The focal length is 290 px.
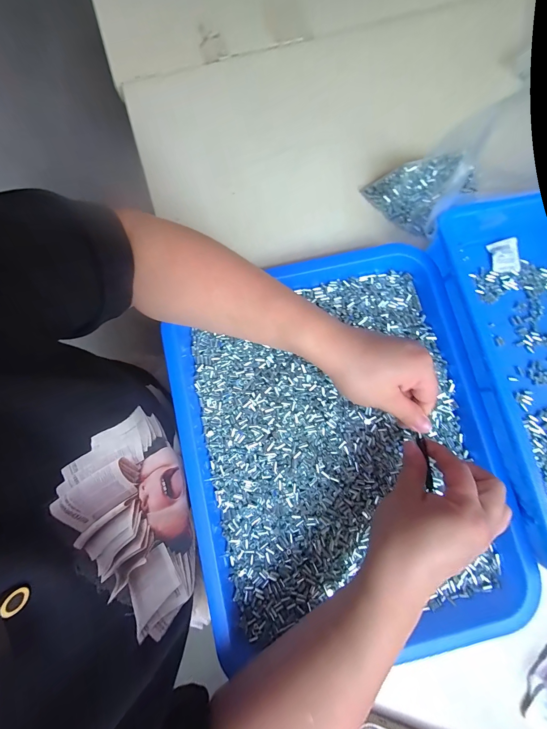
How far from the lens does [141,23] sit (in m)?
0.464

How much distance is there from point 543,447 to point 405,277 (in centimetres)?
23.1

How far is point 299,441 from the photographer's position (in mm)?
292

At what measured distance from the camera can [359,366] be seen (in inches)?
9.04

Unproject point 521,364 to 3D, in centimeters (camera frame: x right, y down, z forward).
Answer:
(27.7, 0.0, 32.6)

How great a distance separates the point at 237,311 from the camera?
0.242 metres

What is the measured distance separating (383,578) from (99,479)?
0.699 feet

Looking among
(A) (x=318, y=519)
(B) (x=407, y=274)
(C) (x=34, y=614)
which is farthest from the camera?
(B) (x=407, y=274)

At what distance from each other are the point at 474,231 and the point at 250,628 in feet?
1.609

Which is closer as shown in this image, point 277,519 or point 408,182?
point 277,519

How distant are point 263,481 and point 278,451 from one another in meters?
0.035

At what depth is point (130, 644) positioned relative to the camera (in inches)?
7.34

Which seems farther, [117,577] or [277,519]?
[277,519]

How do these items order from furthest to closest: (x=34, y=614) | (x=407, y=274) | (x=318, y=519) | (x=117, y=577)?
(x=407, y=274) → (x=318, y=519) → (x=117, y=577) → (x=34, y=614)

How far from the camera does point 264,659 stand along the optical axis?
0.772 feet

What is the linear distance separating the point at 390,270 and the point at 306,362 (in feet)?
0.476

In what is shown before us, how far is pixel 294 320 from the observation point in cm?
23.6

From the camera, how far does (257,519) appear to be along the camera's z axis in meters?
0.293

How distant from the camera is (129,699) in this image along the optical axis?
17.5cm

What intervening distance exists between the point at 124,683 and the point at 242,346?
26.3 centimetres

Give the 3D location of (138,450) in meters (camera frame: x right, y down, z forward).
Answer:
(-0.106, 0.067, 0.230)

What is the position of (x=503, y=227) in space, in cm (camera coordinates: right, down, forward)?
(27.6, -16.5, 35.1)

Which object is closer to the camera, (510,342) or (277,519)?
(277,519)
